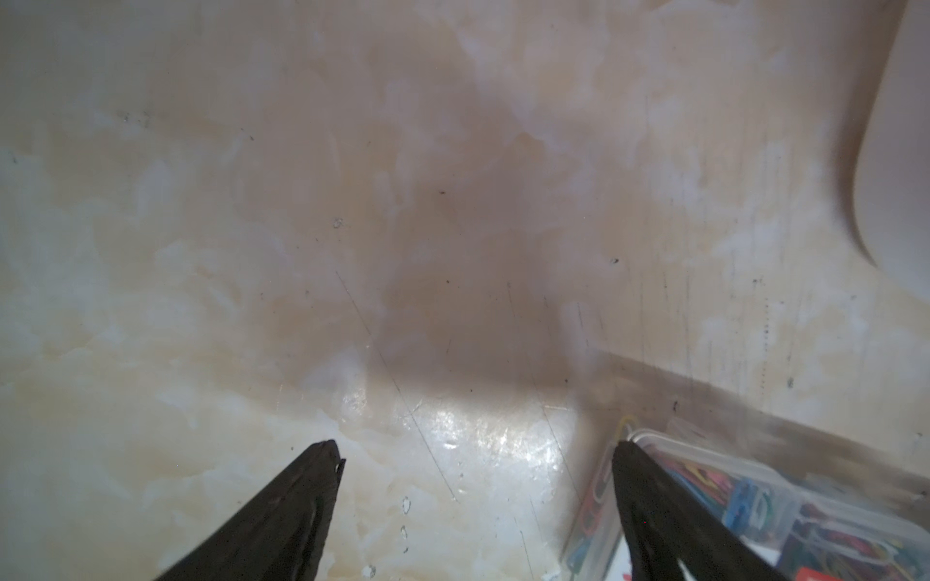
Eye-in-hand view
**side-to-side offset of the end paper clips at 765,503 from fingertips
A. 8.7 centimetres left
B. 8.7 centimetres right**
B. 8.7 centimetres right

